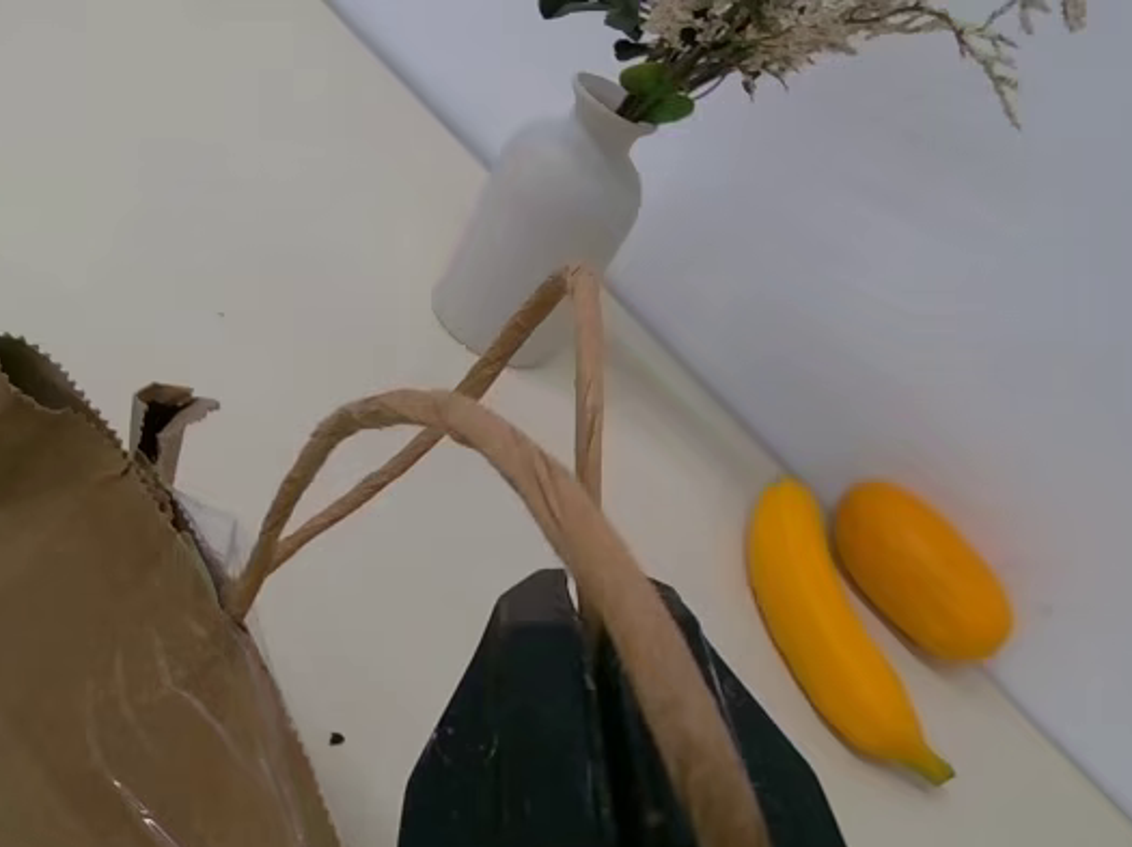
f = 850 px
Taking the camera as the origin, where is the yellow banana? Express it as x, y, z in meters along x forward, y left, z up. (0.406, -0.161, -0.052)
